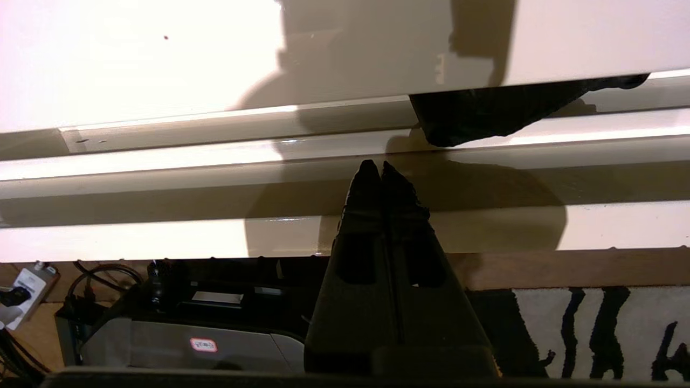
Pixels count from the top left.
Find a black-and-white patterned rug and give the pixel. If it isn't there, say "not visible".
(604,324)
camera distance: the point at (52,330) less than the point at (648,307)? Reply YES or NO.
NO.
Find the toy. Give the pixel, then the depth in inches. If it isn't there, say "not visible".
not visible
Work out how far the point at (636,325) is from the camera's viewpoint. Use inches. No need to be exact.
~25 inches.
